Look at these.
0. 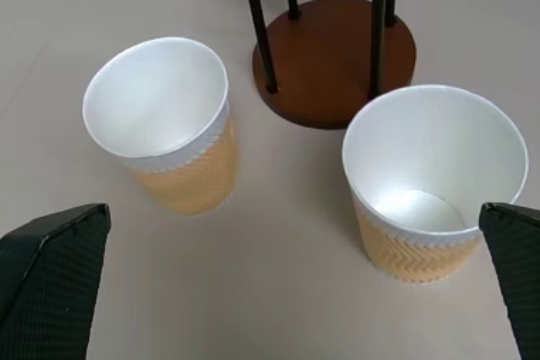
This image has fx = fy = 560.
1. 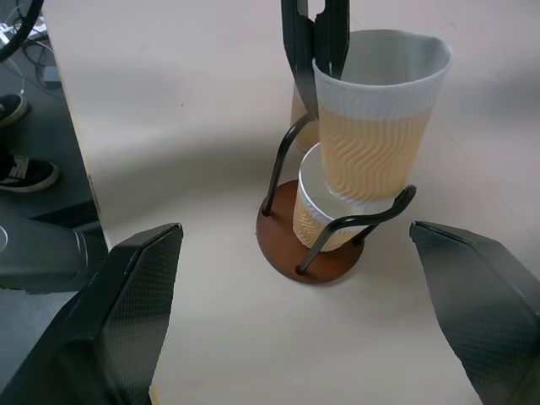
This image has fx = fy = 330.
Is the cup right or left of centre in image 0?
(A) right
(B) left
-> B
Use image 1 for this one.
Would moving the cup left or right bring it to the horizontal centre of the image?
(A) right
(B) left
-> B
